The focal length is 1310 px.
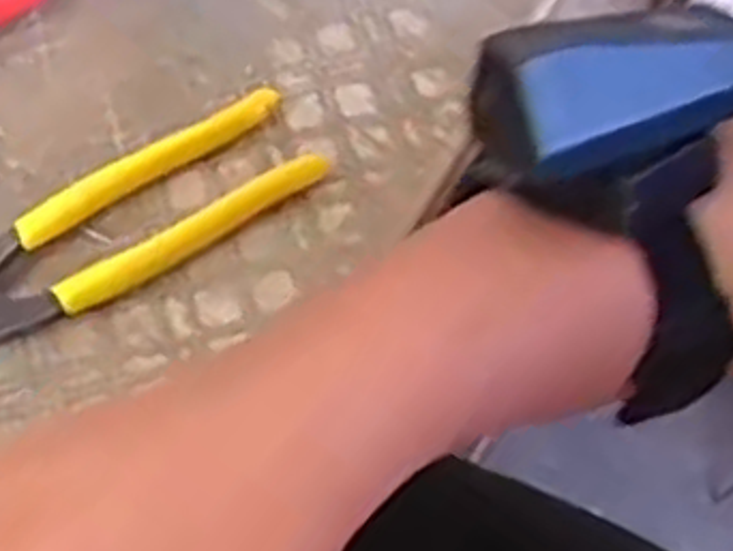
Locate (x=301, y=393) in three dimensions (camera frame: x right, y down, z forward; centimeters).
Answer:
(-1.4, 2.5, 28.0)

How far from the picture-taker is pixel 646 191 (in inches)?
12.31

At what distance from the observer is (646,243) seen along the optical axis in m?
0.317

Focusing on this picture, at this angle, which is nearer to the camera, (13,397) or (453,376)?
(453,376)

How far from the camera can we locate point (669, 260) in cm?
32.4

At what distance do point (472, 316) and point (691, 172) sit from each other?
0.215ft

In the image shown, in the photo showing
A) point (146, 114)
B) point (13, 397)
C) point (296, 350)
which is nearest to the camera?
point (296, 350)

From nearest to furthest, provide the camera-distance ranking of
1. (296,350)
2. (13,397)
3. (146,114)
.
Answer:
(296,350) < (13,397) < (146,114)

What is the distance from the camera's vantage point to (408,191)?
1.586ft

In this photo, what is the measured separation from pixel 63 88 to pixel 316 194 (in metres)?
0.112

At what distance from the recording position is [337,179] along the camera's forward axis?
19.01 inches

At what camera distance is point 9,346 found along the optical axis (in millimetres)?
449

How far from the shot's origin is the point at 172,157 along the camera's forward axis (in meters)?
0.480

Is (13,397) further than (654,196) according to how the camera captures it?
Yes

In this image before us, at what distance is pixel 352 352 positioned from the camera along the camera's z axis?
0.948ft

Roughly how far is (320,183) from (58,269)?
10.0 centimetres

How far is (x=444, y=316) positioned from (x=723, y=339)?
81 mm

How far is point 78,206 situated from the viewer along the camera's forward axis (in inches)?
18.34

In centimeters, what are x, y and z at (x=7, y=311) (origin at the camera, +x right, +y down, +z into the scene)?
(-12.6, 1.3, 45.3)

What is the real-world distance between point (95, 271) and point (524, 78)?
0.691 feet

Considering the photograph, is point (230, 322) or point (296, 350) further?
point (230, 322)

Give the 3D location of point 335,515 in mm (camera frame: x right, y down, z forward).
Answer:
(-6, 50, 274)

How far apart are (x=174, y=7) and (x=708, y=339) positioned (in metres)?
0.274
